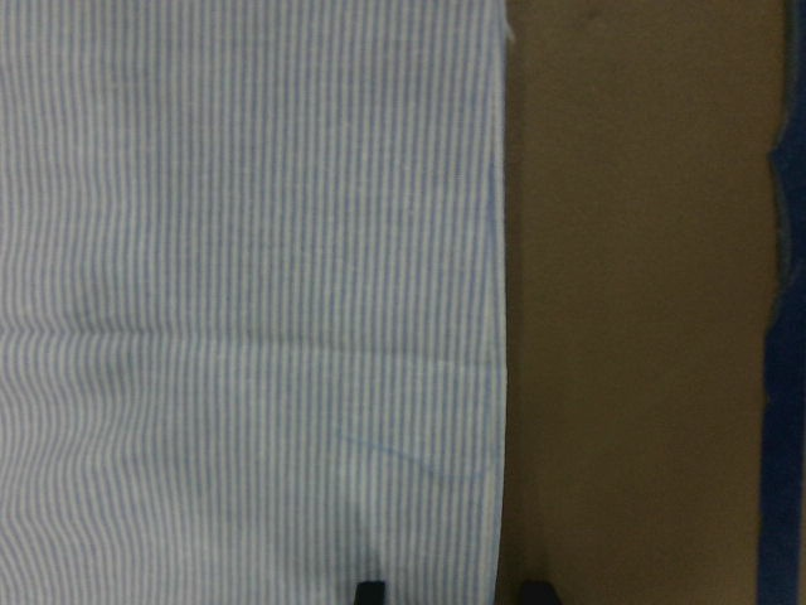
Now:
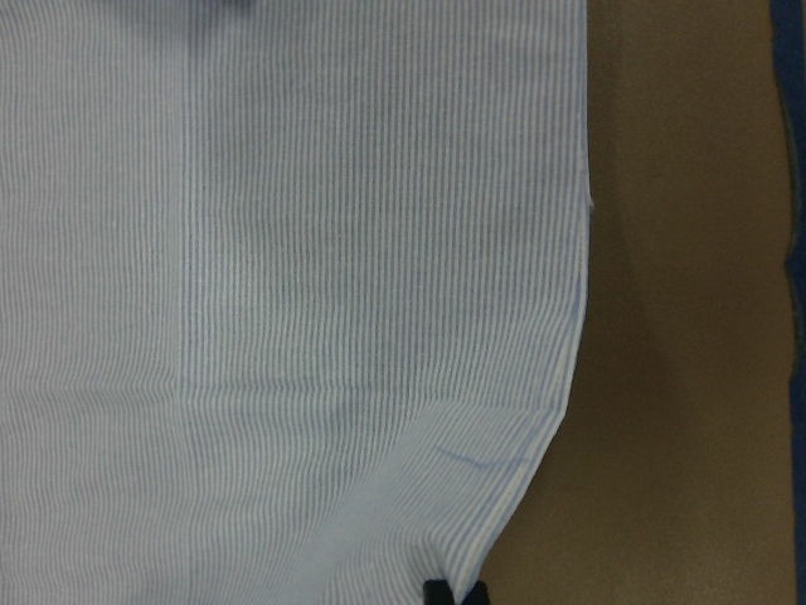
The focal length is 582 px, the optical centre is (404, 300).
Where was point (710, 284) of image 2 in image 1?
[678, 174]
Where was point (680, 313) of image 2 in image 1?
[633, 218]
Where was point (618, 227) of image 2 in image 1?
[549, 85]
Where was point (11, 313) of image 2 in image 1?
out of view
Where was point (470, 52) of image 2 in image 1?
out of view
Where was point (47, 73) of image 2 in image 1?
out of view
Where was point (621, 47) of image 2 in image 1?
out of view
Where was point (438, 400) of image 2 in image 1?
[277, 348]
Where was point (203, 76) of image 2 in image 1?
out of view
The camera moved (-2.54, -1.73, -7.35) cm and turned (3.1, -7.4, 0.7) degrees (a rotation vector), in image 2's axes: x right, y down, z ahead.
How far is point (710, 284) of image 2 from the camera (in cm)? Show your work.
Match in image 1: (678, 174)
Lens distortion: small
Corrected for the turn = (678, 174) rotated by (-3.1, 7.4, -0.7) degrees = (771, 195)
Disparity in y = 195 - 284 = -89 px
Pixels from centre = 195 - 300 = -105 px
Depth = (focal length · move down - pixels from centre · move ahead) / disparity = (582 · (-1.73) - (-105) · (-7.35)) / (-89) = (-1006.86 - 771.75) / (-89) = -1778.61 / (-89) = 20.0 cm
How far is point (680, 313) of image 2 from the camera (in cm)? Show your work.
Match in image 1: (633, 218)
Lens distortion: small
Corrected for the turn = (633, 218) rotated by (-3.1, 7.4, -0.7) degrees = (722, 242)
Disparity in y = 242 - 313 = -71 px
Pixels from centre = 242 - 300 = -58 px
Depth = (focal length · move down - pixels from centre · move ahead) / disparity = (582 · (-1.73) - (-58) · (-7.35)) / (-71) = (-1006.86 - 426.3) / (-71) = -1433.16 / (-71) = 20.2 cm
